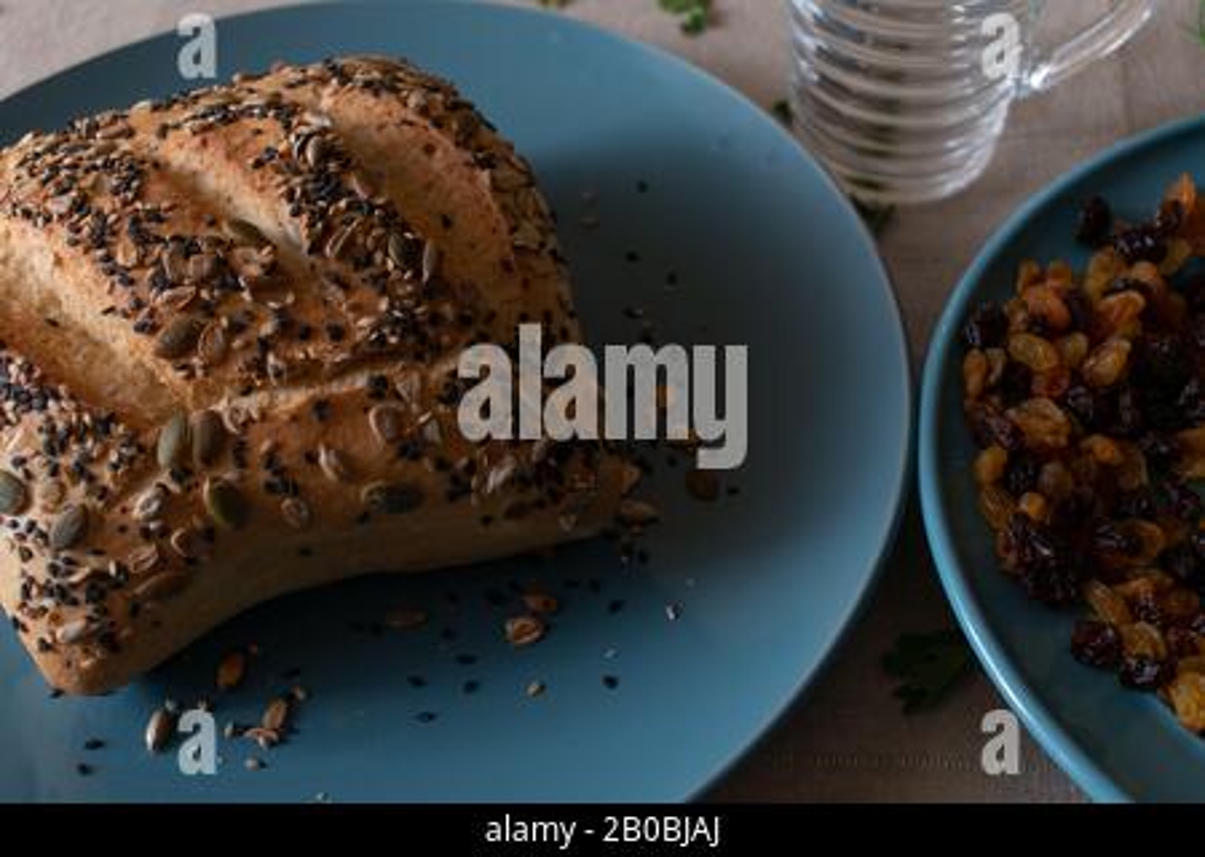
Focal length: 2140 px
Edge to edge, how wide is the green herb leaf at 927,668 in mm? No need to be exact. Answer in JSON. Answer: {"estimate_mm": 19}
Report the depth value at the green herb leaf at 927,668. [mm] No need to be exact. Answer in JSON. Answer: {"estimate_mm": 472}
